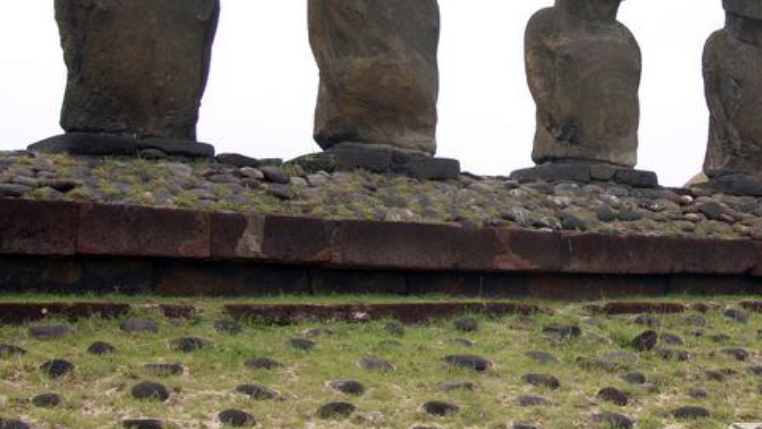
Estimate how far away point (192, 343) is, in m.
5.203
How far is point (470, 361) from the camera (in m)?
5.539
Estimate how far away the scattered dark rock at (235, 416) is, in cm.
447.3
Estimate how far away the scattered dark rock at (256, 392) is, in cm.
476.6
